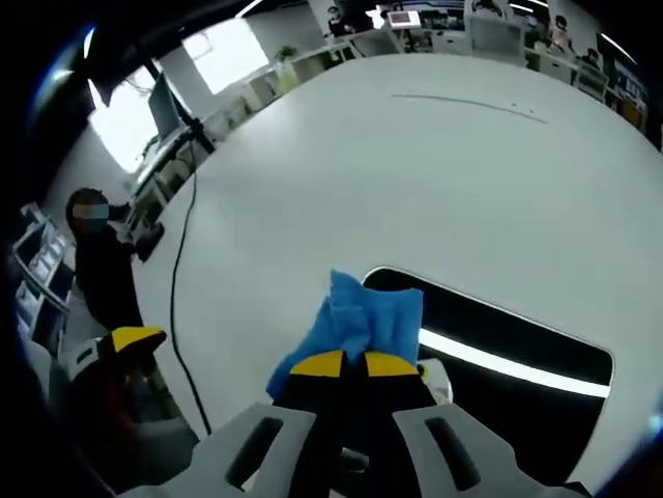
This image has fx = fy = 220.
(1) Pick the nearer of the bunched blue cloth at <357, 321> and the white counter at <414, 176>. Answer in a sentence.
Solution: The bunched blue cloth is closer to the camera.
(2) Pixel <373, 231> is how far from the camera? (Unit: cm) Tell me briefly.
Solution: 18.0 centimeters or so.
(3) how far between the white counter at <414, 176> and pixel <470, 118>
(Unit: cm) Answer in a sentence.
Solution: I get 16.6 centimeters.
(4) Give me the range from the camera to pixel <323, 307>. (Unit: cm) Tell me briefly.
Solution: 12.3 centimeters or so.
